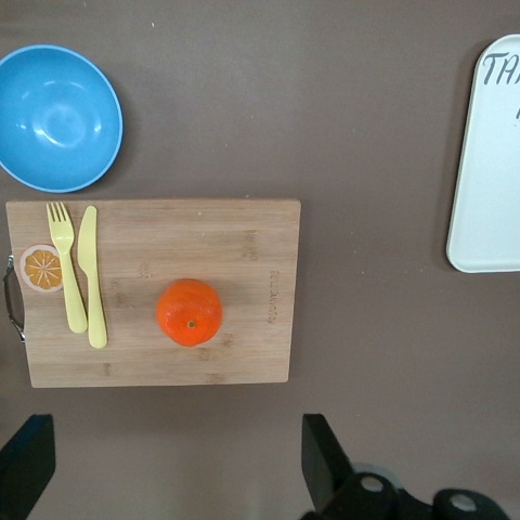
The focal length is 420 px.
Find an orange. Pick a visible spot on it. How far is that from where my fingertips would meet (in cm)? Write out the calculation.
Where the fingertips would meet: pixel (179, 423), depth: about 16.4 cm
Orange: pixel (189, 308), depth: about 45.1 cm
Forward = object depth - fingertip depth = 45.1 - 16.4 = 28.7 cm
Right of the fingertips: about -0.8 cm
Down from the fingertips: about -1.6 cm
Straight-line distance = sqrt(forward^2 + right^2 + down^2) = sqrt(28.7^2 + (-0.8)^2 + (-1.6)^2) = 28.8 cm
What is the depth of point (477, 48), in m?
0.446
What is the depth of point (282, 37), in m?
0.433
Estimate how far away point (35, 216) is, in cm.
46.2
